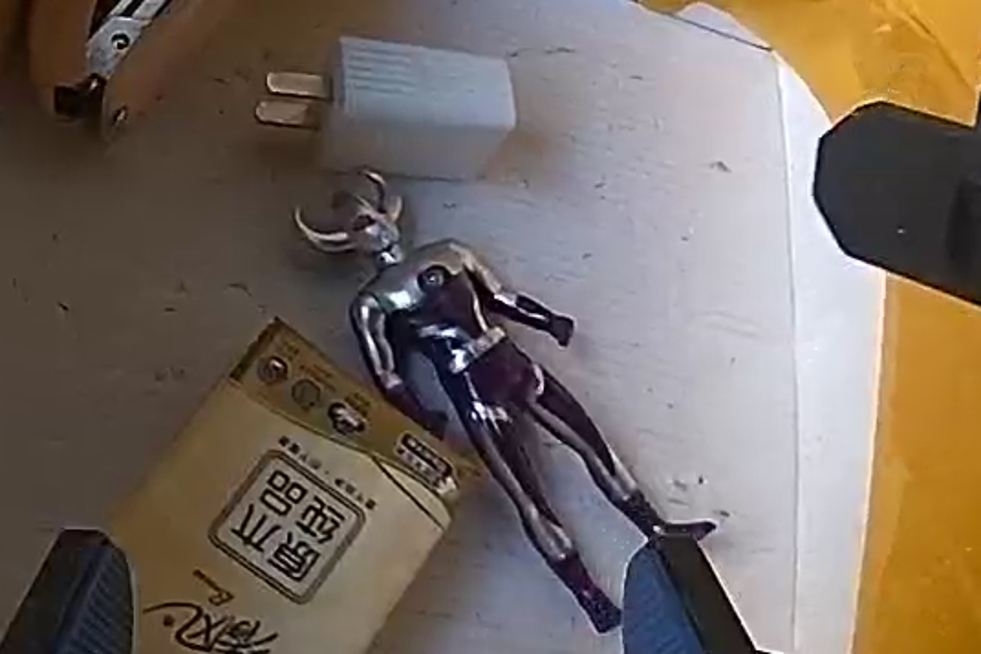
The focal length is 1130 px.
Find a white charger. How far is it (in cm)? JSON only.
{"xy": [410, 110], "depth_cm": 25.5}
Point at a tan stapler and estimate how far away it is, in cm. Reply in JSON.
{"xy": [116, 19], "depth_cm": 25.2}
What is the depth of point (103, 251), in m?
0.249
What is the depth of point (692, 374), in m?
0.280
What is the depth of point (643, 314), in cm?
28.4
